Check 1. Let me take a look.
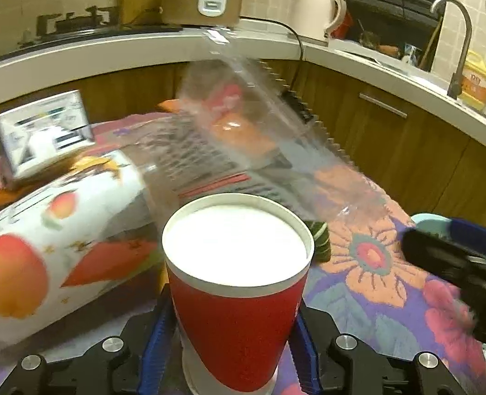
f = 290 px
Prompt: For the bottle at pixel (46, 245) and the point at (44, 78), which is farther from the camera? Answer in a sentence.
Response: The point at (44, 78) is the farther one.

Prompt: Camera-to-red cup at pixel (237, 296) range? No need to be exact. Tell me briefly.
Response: Depth: 8 centimeters.

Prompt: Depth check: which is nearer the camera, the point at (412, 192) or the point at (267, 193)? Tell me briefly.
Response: Going with the point at (267, 193).

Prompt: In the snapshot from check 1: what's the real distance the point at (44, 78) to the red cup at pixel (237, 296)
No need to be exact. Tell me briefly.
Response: Best guess: 40 centimeters.

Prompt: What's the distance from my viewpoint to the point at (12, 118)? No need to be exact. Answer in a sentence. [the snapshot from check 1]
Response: It's roughly 11 centimeters from the lens.

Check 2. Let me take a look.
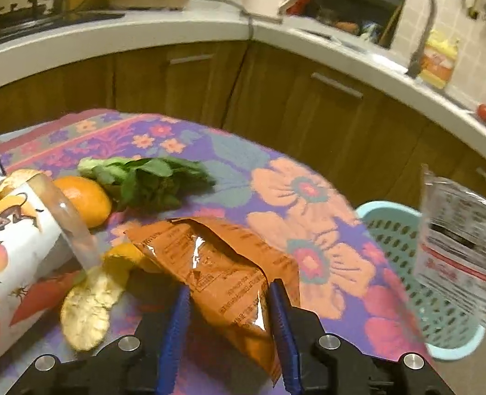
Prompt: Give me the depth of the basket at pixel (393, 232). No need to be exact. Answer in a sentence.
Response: It's 45 centimeters away.

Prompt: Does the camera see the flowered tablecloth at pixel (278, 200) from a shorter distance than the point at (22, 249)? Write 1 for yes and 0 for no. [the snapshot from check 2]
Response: 0

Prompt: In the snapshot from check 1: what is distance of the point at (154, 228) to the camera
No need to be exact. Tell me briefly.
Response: 14 centimeters from the camera.

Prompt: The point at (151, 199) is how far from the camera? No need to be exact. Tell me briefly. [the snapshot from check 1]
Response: Somewhere near 13 centimeters.

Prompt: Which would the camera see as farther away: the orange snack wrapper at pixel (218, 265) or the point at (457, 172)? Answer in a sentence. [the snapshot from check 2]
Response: That's the point at (457, 172).

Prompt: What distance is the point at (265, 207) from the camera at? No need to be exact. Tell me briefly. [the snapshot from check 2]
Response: Around 26 centimeters.

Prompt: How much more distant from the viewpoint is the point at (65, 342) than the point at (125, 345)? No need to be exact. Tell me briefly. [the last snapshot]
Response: Approximately 6 centimeters.

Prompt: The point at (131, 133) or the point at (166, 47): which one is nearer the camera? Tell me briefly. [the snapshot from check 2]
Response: Going with the point at (131, 133).

